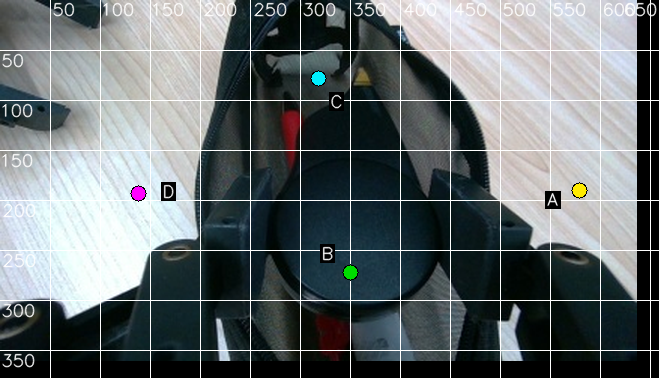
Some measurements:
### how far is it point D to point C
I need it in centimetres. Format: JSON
{"estimate_cm": 12.2}

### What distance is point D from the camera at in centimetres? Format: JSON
{"estimate_cm": 17.2}

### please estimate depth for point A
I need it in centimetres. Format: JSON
{"estimate_cm": 19.0}

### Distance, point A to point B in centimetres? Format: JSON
{"estimate_cm": 18.7}

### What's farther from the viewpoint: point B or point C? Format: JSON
{"estimate": "point C"}

